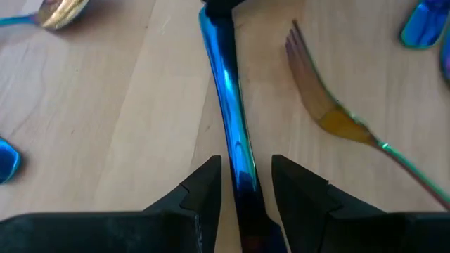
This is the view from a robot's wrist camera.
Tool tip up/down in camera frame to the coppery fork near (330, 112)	up
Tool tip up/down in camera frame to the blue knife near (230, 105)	up
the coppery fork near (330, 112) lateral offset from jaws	right 4 cm
